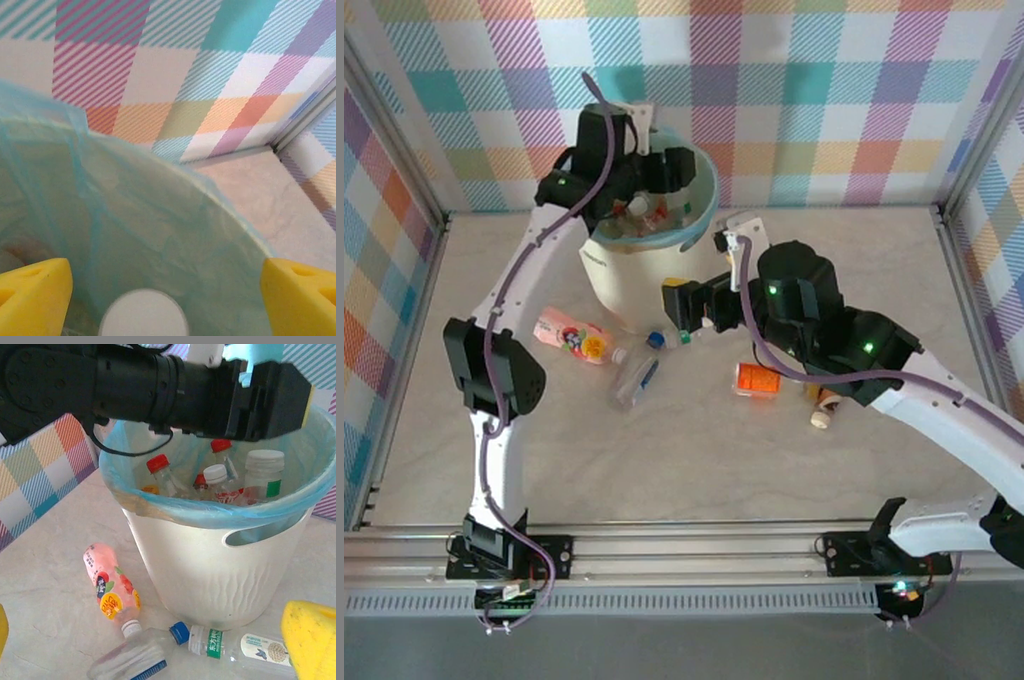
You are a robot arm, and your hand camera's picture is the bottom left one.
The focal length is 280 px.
### Is the fingertip distance to the pink bottle at (111, 586) shorter than 0.8 m? Return JSON.
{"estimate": true}

